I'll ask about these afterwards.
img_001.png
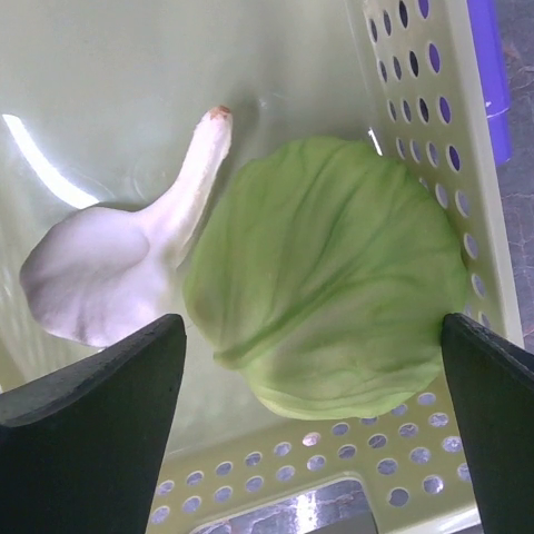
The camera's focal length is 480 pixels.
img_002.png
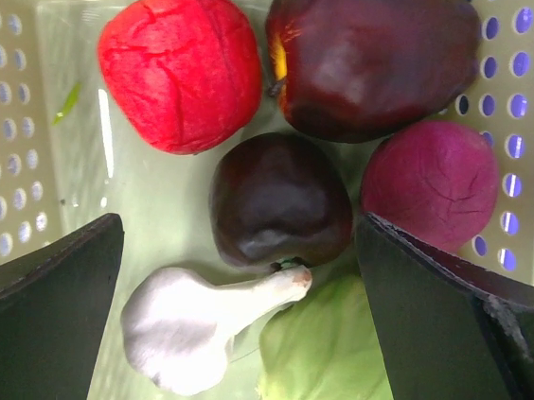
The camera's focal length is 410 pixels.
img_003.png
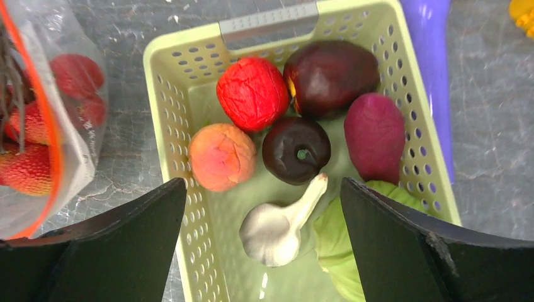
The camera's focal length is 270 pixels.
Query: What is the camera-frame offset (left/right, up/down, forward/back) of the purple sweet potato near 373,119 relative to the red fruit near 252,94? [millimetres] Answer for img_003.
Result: right 93mm, then down 24mm, then back 27mm
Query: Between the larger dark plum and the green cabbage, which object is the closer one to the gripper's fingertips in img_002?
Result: the larger dark plum
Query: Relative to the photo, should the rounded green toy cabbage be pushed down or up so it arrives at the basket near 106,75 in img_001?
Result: up
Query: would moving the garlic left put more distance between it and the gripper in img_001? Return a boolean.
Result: true
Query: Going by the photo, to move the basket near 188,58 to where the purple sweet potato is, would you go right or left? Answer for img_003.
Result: right
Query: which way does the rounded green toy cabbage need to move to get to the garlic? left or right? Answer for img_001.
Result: left
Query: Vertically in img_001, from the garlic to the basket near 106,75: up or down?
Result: up
